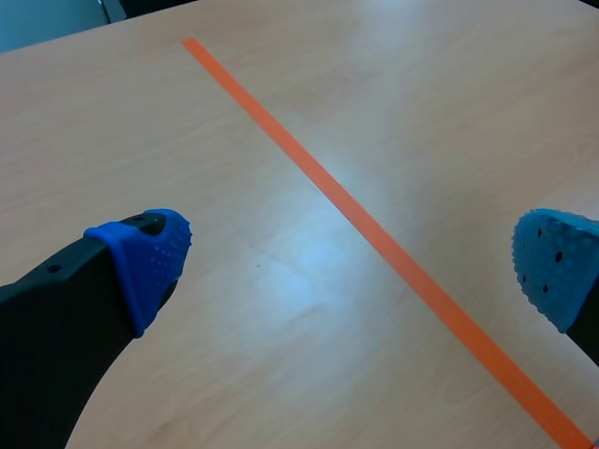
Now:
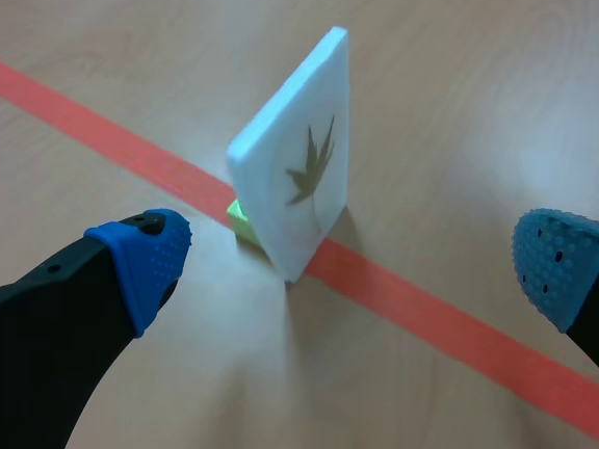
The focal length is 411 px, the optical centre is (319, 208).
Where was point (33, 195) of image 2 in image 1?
[249, 158]
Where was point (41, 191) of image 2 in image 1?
[252, 157]
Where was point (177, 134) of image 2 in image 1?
[321, 152]
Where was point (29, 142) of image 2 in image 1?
[252, 134]
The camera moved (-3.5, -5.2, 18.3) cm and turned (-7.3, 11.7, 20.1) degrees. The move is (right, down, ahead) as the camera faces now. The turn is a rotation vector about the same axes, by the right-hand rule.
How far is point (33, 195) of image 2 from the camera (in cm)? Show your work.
Match in image 1: (249, 158)
Lens distortion: small
With the camera's turn undone = (249, 158) rotated by (7.3, -11.7, -20.1) degrees = (133, 145)
Disparity in x = 133 - 33 = 100 px
Pixels from centre = 133 - 319 = -186 px
Depth = (focal length × move right - pixels from centre × move ahead) / disparity = (411 × (-3.5) - (-186) × 18.3) / 100 = (-1438.5 - (-3403.8)) / 100 = 1965.3 / 100 = 19.7 cm
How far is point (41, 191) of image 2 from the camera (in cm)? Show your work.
Match in image 1: (252, 157)
Lens distortion: small
With the camera's turn undone = (252, 157) rotated by (7.3, -11.7, -20.1) degrees = (136, 143)
Disparity in x = 136 - 41 = 95 px
Pixels from centre = 136 - 319 = -183 px
Depth = (focal length × move right - pixels from centre × move ahead) / disparity = (411 × (-3.5) - (-183) × 18.3) / 95 = (-1438.5 - (-3348.9)) / 95 = 1910.4 / 95 = 20.1 cm
